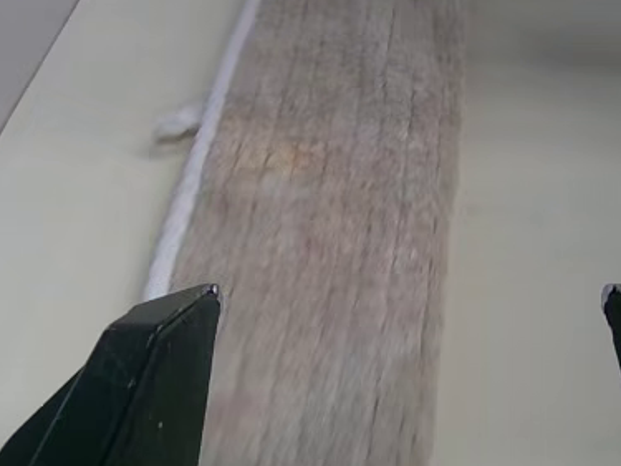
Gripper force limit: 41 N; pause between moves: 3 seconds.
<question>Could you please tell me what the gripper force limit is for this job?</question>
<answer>The gripper force limit is 41 N.</answer>
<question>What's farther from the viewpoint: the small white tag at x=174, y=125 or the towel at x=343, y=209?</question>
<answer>the small white tag</answer>
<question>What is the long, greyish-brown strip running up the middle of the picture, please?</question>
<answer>A folded cloth, possibly a towel</answer>
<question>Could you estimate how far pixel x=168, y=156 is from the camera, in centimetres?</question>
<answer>28.1cm</answer>
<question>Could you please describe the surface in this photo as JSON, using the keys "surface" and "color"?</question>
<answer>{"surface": "plain, smooth, flat surface", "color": "pale cream"}</answer>
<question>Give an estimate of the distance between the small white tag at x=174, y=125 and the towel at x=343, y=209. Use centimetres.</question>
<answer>9.1cm</answer>
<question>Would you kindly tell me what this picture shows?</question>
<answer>A long, greyish-brown piece of cloth with a white edge lies on a pale surface, with dark gripper fingers visible at the sides.</answer>
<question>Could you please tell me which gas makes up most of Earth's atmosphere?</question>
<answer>Nitrogen</answer>
